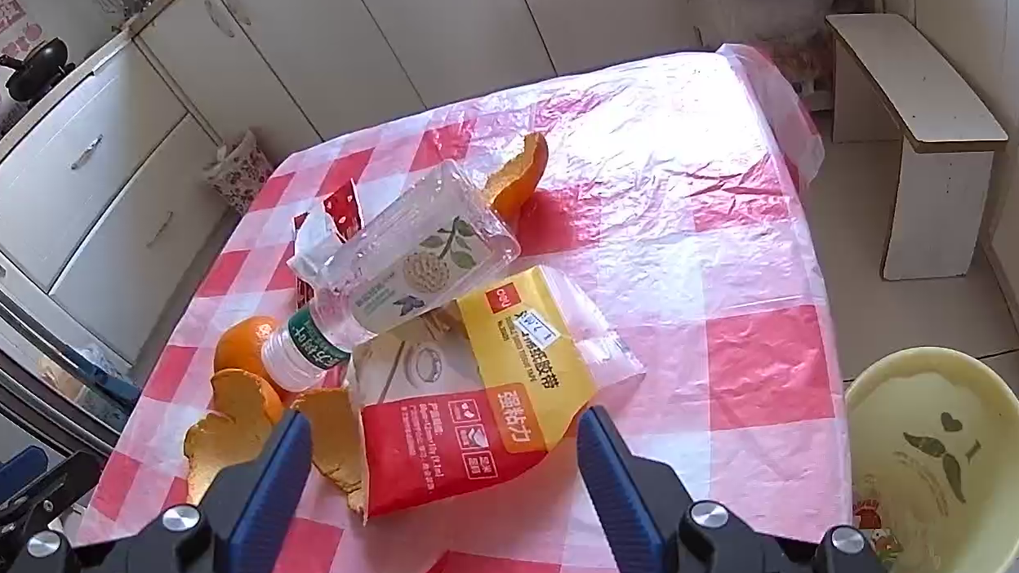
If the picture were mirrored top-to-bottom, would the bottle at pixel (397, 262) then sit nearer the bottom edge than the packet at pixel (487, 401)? Yes
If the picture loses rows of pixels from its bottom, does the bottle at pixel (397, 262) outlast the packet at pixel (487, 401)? Yes
